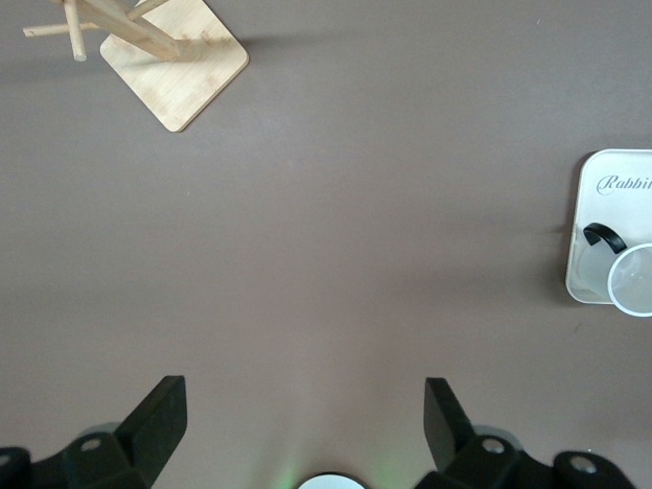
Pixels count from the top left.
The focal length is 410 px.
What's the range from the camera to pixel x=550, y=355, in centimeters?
Maybe 61.5 centimeters.
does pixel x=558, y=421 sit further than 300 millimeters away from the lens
Yep
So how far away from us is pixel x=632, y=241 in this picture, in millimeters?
Maybe 573 millimeters.
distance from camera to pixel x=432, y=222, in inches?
Roughly 23.4 inches from the viewpoint.
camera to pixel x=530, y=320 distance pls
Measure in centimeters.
Somewhere near 60.8 centimeters.
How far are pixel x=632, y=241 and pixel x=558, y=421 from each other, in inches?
Somewhere around 11.8 inches.
